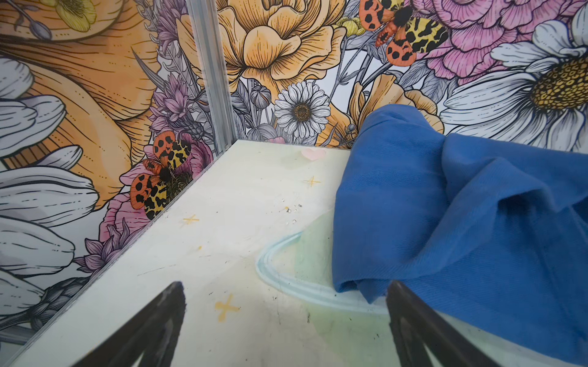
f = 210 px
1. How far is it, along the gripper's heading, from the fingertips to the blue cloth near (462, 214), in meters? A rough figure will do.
0.05 m
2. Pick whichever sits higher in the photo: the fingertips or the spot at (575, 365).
The fingertips
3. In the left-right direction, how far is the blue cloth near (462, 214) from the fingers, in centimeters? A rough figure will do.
Right by 12 cm
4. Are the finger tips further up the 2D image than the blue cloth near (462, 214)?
No
